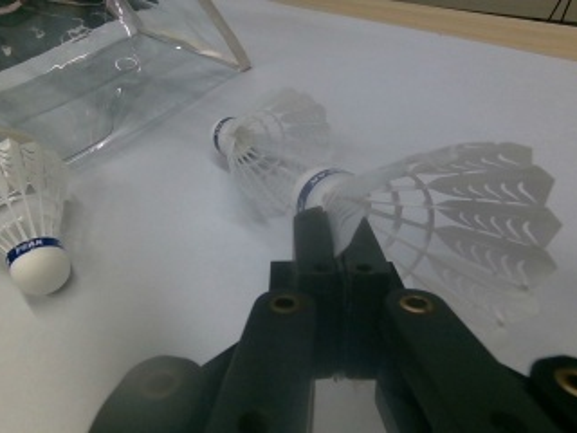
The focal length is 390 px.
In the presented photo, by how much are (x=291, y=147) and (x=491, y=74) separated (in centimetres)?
15.9

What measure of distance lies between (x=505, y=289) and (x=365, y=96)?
192 mm

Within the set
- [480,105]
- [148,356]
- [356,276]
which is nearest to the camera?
[356,276]

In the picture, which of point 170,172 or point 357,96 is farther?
point 357,96

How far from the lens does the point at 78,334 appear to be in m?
0.182

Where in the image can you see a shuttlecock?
[440,211]

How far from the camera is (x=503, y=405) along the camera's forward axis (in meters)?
0.049

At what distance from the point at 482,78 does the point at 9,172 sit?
0.980 ft

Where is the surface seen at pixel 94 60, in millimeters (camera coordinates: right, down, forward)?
(-207, -167, 419)

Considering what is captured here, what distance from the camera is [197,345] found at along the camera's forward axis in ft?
0.552

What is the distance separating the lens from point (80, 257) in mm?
218

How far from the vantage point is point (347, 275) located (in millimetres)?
81

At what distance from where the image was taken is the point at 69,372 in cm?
16.9

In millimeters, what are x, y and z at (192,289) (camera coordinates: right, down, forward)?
(-46, 35, 190)

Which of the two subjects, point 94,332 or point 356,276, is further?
point 94,332

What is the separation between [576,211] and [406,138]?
98 millimetres

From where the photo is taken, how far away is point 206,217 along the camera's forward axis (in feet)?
0.730

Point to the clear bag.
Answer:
(80,82)

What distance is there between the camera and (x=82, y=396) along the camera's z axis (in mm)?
161
